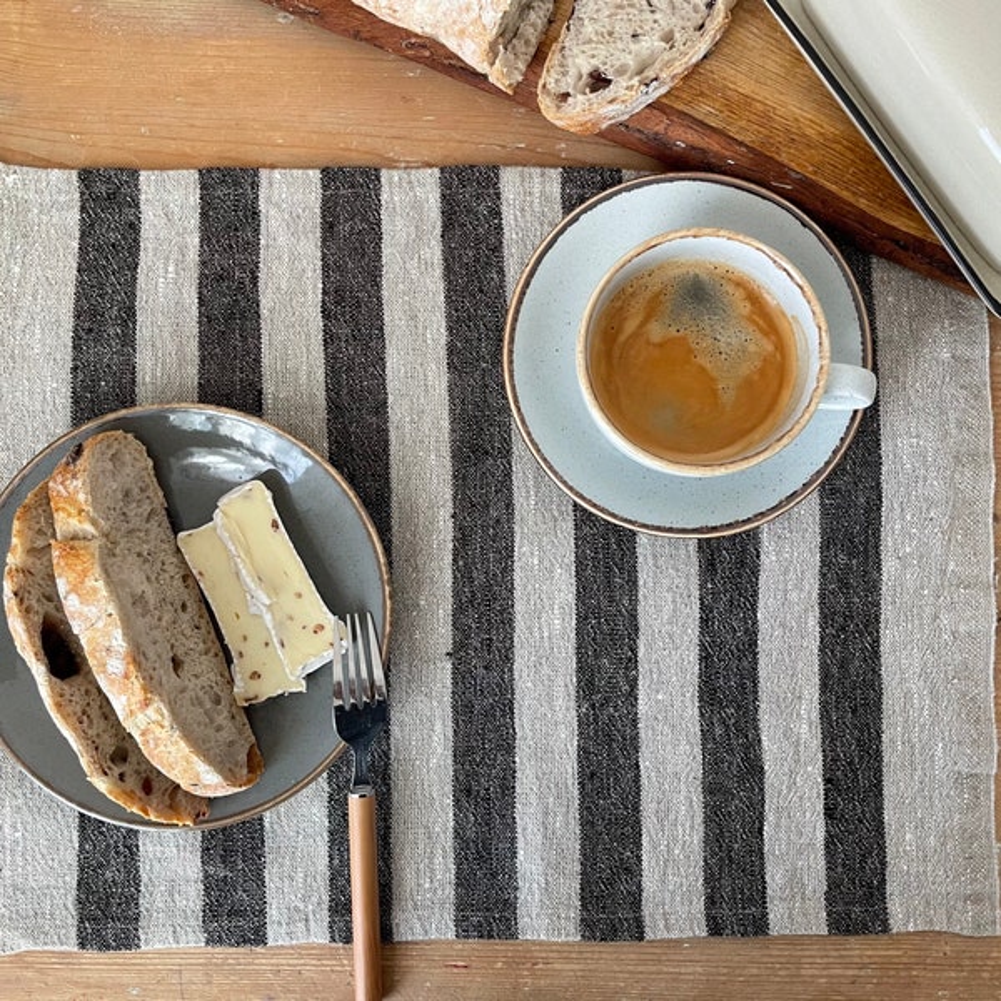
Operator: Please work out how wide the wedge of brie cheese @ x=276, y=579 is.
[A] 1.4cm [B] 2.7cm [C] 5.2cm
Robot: B
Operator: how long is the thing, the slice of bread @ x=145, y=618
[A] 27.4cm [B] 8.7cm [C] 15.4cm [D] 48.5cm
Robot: C
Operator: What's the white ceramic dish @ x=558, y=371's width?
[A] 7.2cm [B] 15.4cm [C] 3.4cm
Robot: B
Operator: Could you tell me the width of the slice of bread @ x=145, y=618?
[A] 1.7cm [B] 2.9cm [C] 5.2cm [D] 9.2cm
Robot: C
